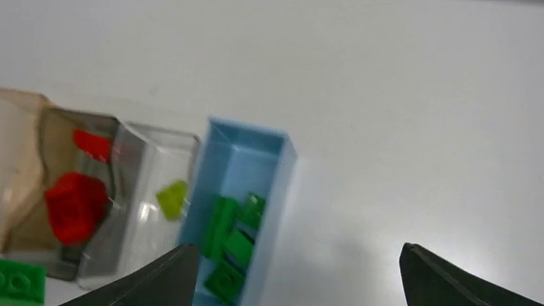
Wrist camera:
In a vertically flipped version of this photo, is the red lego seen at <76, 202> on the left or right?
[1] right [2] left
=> 2
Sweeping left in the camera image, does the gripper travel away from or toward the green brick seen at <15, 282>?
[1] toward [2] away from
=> 1
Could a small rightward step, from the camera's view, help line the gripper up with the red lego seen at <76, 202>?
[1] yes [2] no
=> 2
